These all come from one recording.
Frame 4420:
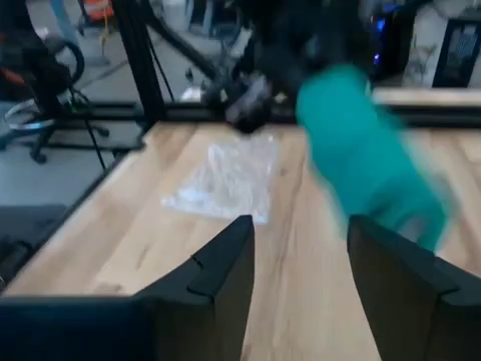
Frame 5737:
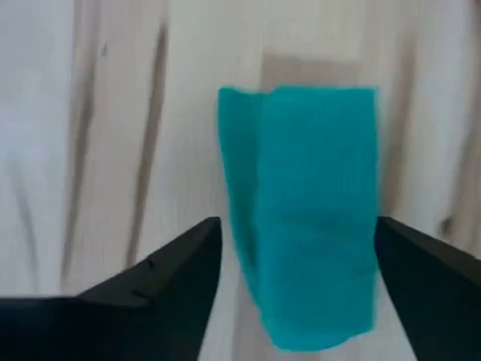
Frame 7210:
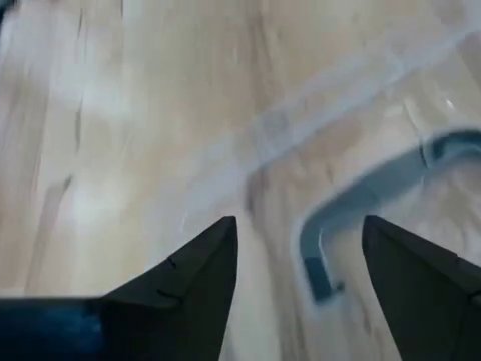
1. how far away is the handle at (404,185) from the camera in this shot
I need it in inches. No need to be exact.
6 inches
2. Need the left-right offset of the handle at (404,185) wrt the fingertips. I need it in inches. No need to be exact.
right: 2 inches
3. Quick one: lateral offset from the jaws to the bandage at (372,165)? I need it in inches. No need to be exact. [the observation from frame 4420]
right: 1 inch
